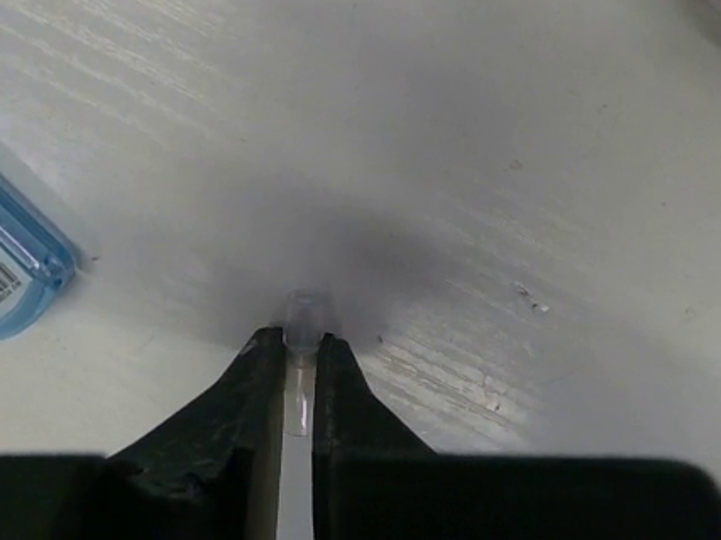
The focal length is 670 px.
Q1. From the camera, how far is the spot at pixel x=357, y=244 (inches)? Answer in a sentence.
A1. From where the picture was taken, the spot at pixel x=357, y=244 is about 5.6 inches away.

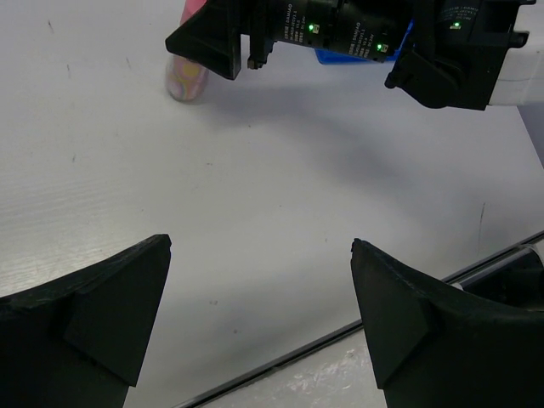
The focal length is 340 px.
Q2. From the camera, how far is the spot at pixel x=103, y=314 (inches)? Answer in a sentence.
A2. From where the picture was taken, the spot at pixel x=103, y=314 is about 3.7 inches away.

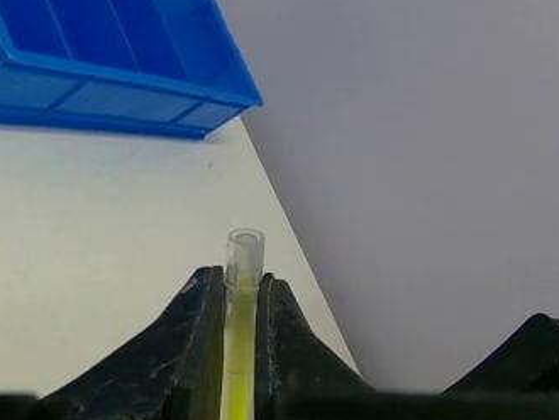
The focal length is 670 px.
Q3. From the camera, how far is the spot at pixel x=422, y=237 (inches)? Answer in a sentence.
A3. From where the picture was taken, the spot at pixel x=422, y=237 is about 31.4 inches away.

